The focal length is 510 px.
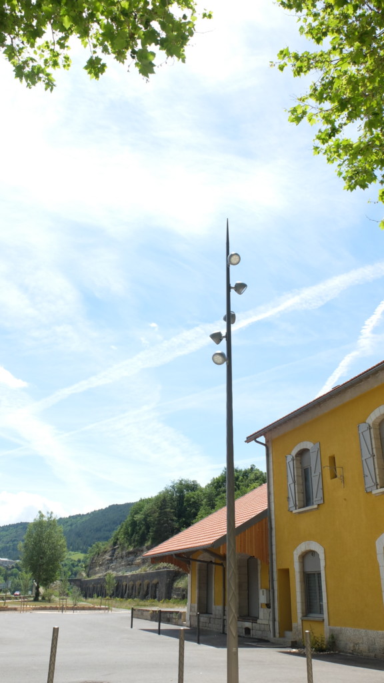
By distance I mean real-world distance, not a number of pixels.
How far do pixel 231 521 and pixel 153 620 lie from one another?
1813cm

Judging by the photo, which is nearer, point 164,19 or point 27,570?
point 164,19

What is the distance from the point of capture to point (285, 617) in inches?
579

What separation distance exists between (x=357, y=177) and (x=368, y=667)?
9083 mm

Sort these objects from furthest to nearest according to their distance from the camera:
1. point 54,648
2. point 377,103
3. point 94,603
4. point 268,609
point 94,603
point 268,609
point 377,103
point 54,648

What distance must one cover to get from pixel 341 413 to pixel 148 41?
9980 mm

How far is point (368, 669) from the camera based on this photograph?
373 inches

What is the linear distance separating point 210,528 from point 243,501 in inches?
109

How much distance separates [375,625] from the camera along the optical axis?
11008 millimetres

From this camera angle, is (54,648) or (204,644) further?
(204,644)

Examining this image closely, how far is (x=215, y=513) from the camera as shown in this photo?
21844mm

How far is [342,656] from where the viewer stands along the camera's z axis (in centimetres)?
1134

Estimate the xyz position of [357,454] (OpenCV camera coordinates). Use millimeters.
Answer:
(4041, 2757, 12352)

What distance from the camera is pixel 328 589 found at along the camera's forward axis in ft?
41.7

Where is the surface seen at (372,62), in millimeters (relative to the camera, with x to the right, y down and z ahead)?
(2787, -4311, 7824)

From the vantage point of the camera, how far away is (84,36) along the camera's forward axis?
6.67m

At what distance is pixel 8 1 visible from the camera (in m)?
6.15

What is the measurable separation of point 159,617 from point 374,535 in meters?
8.47

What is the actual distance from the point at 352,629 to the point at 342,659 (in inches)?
38.9

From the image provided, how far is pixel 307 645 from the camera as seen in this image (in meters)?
6.33

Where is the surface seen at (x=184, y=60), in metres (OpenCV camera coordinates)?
(-0.10, -3.52, 6.34)

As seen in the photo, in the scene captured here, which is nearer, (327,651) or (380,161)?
(380,161)

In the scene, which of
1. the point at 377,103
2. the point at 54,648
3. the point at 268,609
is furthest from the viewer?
the point at 268,609
